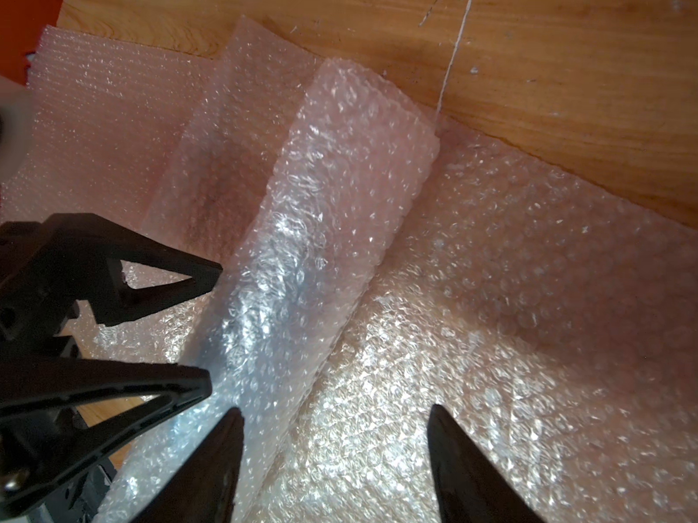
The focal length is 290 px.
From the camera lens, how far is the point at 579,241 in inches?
5.83

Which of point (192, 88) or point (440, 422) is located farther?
point (192, 88)

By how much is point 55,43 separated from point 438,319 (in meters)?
0.606

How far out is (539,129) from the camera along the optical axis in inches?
6.17

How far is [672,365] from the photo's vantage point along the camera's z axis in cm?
13.4

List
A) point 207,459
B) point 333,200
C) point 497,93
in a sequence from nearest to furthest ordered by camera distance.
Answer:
point 207,459
point 333,200
point 497,93

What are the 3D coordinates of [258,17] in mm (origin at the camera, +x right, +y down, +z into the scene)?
(-77, -192, 238)

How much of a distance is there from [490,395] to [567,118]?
13.9 cm

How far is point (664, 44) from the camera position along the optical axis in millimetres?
139

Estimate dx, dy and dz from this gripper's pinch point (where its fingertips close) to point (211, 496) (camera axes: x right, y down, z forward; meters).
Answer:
(-0.031, 0.006, -0.023)

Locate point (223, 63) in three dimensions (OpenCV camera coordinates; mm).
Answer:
(-113, -164, 252)

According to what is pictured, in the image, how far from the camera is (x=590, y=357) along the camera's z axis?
14.5 cm

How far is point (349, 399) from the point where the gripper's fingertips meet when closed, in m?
0.100

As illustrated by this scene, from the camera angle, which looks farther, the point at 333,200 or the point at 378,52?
the point at 378,52

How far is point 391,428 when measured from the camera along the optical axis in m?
0.179

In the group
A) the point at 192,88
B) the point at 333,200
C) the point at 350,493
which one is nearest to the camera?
the point at 333,200

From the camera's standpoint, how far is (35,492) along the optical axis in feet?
0.374

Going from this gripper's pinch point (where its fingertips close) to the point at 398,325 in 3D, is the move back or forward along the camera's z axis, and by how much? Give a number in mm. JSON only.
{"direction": "forward", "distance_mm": 84}

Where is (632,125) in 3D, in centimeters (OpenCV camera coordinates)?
(13.3, -6.0, 14.2)

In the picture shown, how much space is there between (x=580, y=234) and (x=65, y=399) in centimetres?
23.4

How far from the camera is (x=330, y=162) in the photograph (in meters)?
0.141

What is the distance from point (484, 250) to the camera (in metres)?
0.164

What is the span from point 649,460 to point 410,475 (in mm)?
108

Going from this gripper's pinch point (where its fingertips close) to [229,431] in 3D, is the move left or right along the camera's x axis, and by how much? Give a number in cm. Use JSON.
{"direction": "left", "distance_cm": 3.0}

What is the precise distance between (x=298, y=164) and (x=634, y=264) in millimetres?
163

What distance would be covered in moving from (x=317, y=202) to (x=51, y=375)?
0.123 m

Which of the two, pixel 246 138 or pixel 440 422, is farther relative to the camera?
pixel 246 138
